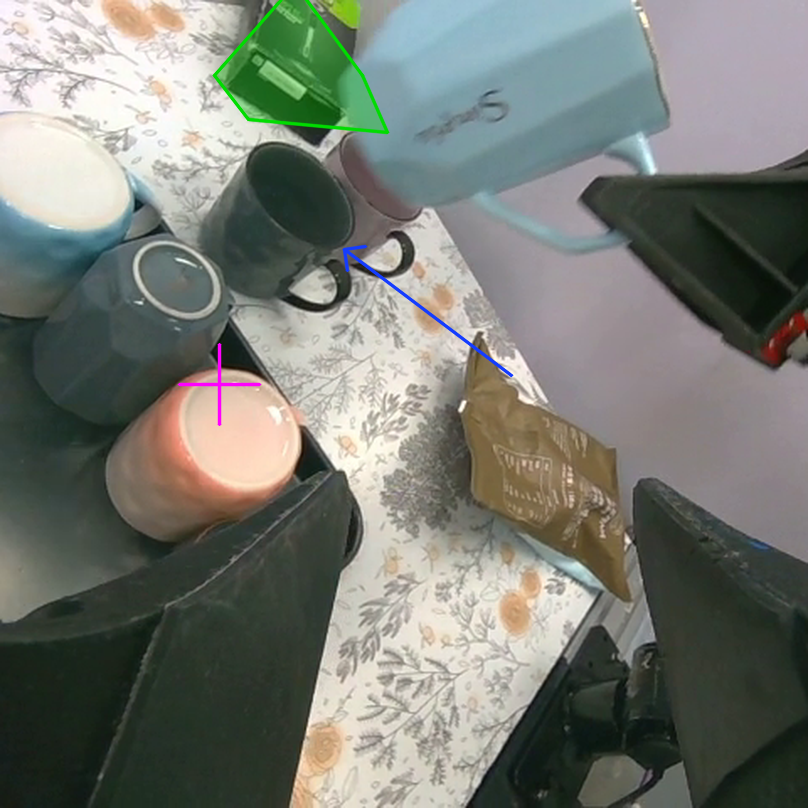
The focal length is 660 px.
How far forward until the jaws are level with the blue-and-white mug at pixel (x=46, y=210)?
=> 21 cm.
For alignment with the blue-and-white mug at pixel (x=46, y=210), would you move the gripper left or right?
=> Left.
